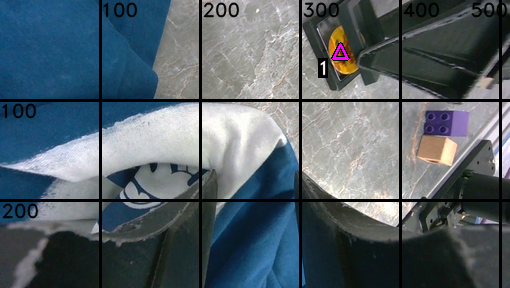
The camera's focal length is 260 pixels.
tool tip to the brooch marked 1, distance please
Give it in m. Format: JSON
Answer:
{"result_m": 0.152}
